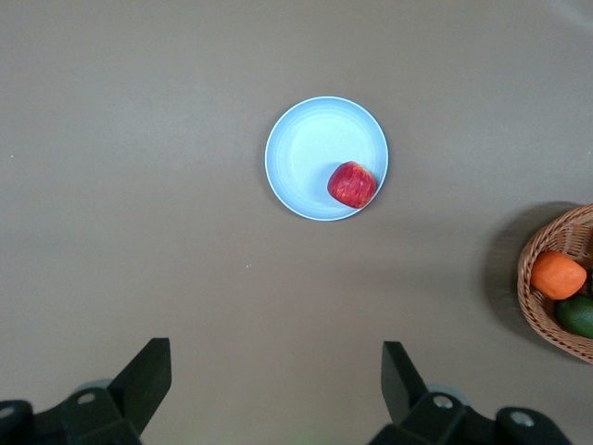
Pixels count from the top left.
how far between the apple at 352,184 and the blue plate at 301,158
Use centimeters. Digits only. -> 10.1
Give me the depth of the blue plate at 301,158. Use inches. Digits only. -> 23.6
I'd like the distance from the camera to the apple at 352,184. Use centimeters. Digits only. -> 55.8
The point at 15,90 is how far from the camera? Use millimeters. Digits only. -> 603
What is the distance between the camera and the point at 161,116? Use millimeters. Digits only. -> 602
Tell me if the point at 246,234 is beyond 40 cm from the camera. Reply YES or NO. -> YES
